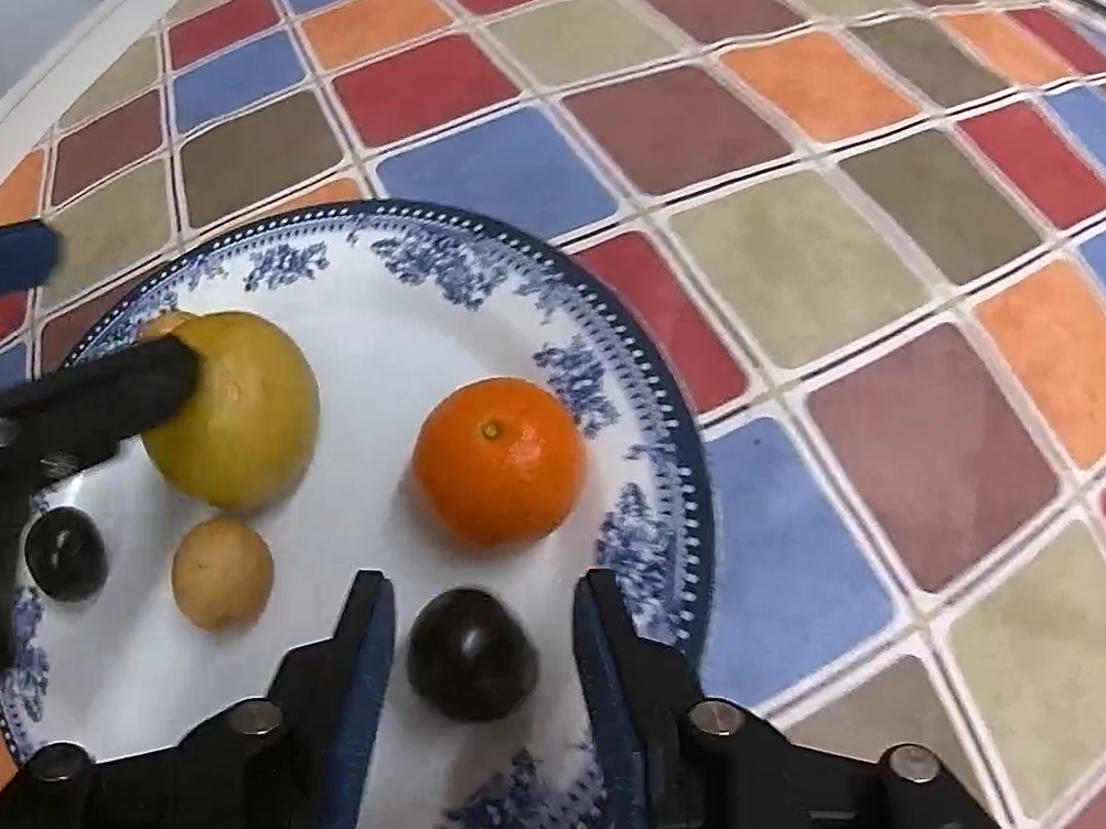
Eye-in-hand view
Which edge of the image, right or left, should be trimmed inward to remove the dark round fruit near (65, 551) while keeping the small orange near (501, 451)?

left

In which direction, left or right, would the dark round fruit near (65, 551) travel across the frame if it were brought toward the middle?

right

